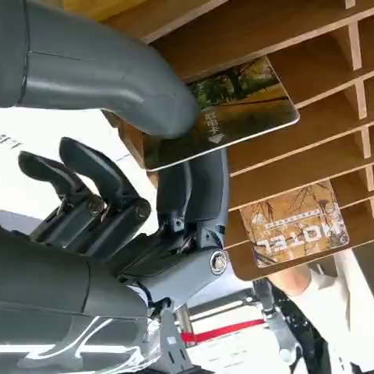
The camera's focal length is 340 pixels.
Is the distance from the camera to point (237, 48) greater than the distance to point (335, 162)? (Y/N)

N

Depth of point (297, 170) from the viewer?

174 millimeters

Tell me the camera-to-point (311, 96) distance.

136 millimeters

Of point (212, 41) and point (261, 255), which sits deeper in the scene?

point (261, 255)

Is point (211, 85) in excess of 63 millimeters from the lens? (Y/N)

Y

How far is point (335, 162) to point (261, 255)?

66 millimeters

